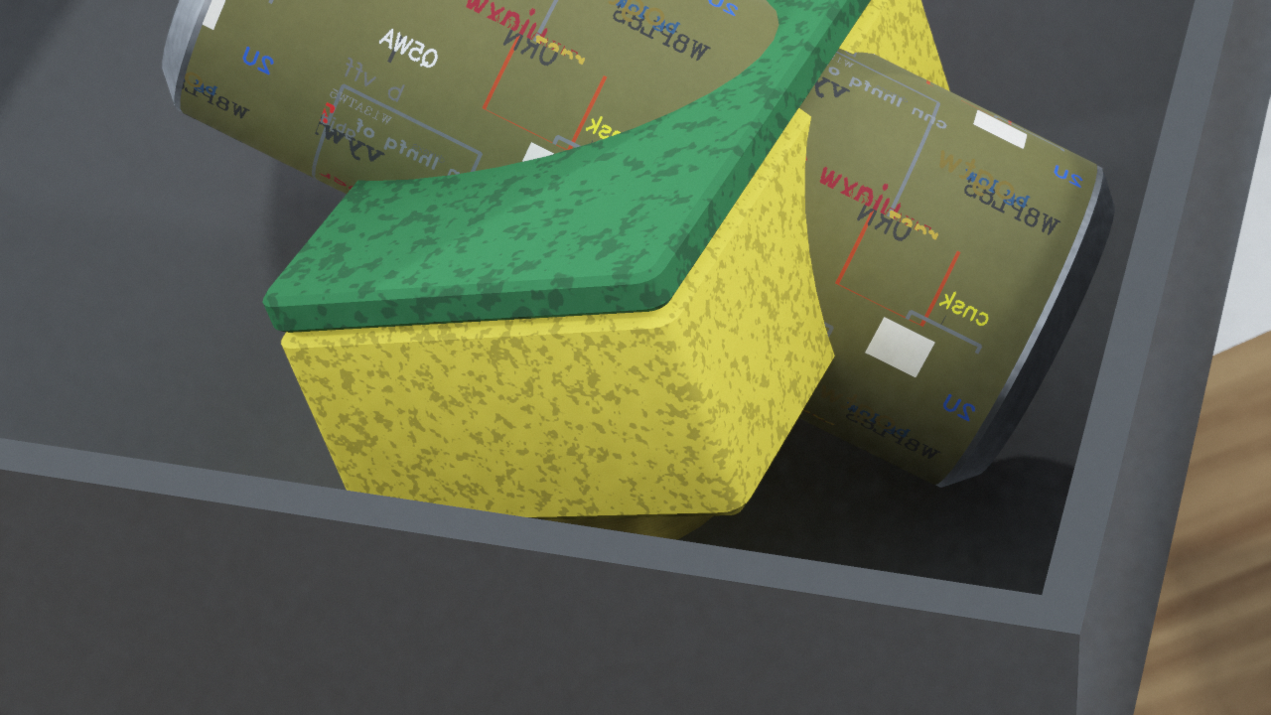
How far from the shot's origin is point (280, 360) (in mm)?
557

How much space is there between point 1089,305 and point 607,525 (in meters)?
0.10

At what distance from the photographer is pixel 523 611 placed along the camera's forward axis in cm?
42.5

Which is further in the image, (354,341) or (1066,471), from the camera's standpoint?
(1066,471)

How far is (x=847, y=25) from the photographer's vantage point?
0.49 meters

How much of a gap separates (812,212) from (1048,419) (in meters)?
0.07

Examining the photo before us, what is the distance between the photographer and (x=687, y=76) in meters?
0.48

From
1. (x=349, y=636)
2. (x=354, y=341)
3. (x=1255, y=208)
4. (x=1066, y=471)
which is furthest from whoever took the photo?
(x=1255, y=208)

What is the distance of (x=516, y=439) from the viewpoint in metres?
0.47

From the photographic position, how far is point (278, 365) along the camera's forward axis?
0.56m

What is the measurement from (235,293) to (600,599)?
16.9 centimetres

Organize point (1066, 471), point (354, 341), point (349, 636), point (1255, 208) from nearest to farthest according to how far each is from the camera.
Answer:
point (349, 636)
point (354, 341)
point (1066, 471)
point (1255, 208)

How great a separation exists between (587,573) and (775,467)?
118 mm

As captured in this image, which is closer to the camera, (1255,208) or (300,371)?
(300,371)

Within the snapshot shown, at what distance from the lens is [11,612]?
17.78 inches

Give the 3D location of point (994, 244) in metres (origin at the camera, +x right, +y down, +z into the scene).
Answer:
(0.051, -0.016, 0.482)

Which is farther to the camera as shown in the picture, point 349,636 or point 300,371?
point 300,371

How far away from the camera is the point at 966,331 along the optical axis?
0.48m

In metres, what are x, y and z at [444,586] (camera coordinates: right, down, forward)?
(-0.024, 0.028, 0.425)

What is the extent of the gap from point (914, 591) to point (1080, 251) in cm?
9.3

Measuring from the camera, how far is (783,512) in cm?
52.4

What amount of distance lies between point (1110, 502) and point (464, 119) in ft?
0.38

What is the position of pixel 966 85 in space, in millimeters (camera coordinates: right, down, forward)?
(58, -48, 603)
